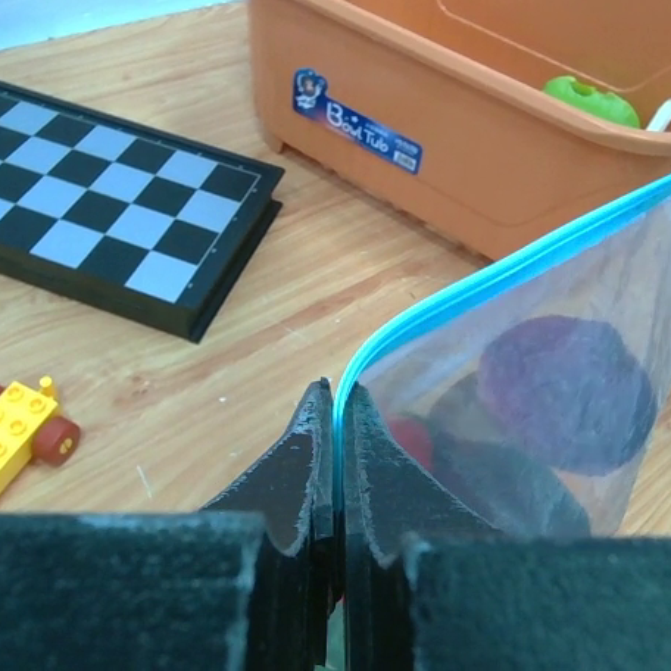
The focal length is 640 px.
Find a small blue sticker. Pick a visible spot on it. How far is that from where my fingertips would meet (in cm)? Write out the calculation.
Where the fingertips would meet: pixel (339, 398), depth ≈ 14.9 cm
Small blue sticker: pixel (314, 103), depth ≈ 49.1 cm
Forward = object depth - fingertip depth = 49.1 - 14.9 = 34.2 cm
Right of the fingertips ≈ -2.3 cm
Down from the fingertips ≈ -18.8 cm
Total distance = √(forward² + right² + down²) = √(34.2² + (-2.3)² + (-18.8)²) = 39.1 cm
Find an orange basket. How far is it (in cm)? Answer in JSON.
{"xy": [409, 53], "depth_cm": 39.9}
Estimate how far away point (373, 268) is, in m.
0.501
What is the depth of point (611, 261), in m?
0.201
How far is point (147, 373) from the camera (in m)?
0.419
